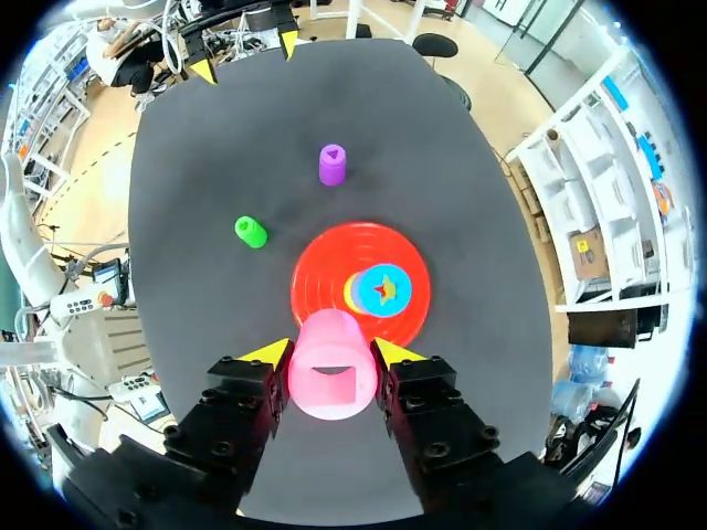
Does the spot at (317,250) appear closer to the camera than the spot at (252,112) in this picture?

Yes

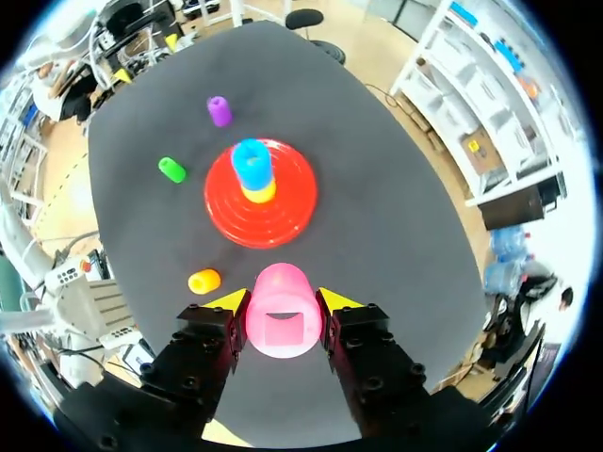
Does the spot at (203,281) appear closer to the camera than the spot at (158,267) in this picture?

Yes

